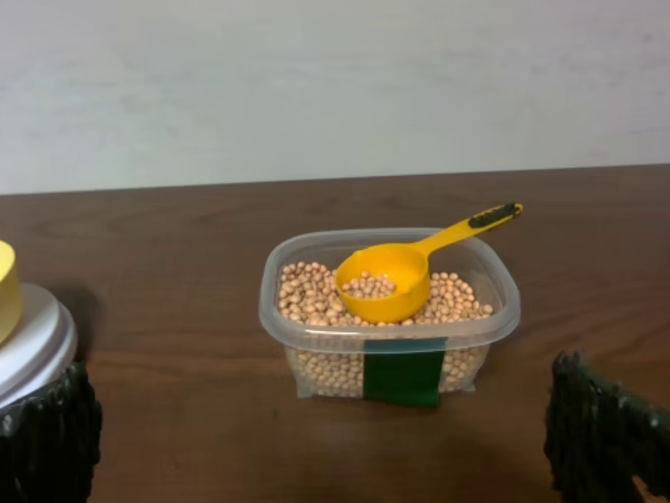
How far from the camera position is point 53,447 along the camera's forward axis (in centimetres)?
7.7

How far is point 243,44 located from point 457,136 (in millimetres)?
292

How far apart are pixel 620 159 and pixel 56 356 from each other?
2.281 feet

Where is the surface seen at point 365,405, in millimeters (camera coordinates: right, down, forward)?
(19, 100, 296)

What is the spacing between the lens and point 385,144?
0.600 m

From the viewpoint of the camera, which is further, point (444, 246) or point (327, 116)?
point (327, 116)

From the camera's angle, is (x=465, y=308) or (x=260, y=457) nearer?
(x=260, y=457)

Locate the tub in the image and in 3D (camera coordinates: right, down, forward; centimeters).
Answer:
(332,366), at (-0.1, 7.0, 27.7)

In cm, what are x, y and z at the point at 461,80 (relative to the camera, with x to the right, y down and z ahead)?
(15.5, -21.0, 56.1)

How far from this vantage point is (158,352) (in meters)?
0.343

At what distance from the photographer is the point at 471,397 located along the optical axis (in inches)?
11.81

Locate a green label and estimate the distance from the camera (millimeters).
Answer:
[402,377], 280 millimeters

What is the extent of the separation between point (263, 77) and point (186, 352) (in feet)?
1.164

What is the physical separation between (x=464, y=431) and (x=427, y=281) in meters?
0.093

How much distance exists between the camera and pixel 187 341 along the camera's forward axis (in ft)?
1.157

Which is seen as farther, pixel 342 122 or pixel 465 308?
pixel 342 122

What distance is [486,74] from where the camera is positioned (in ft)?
1.836

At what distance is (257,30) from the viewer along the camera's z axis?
51.7cm

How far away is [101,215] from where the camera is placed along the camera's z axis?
55.2 cm
